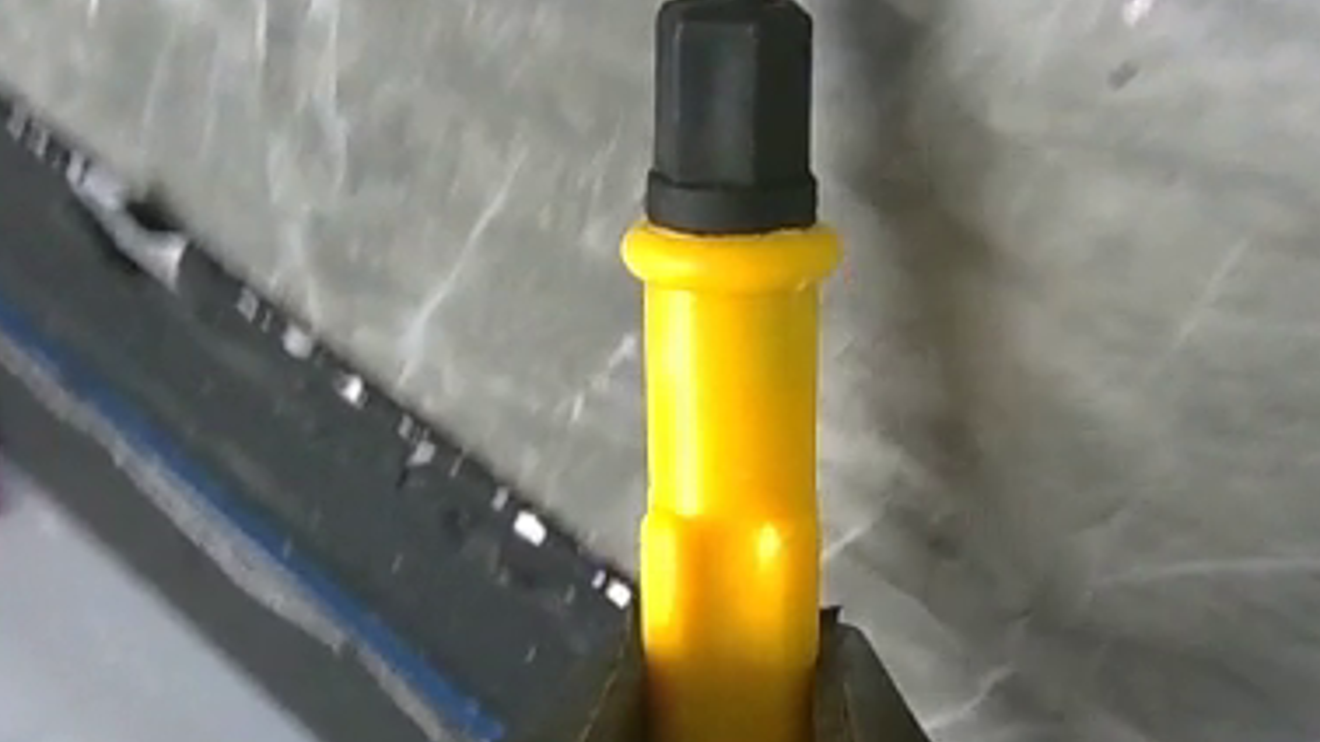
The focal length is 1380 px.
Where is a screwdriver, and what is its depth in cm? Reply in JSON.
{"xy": [733, 257], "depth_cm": 11.5}
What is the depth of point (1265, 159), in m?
0.108
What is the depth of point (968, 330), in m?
0.135
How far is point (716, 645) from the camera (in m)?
0.125
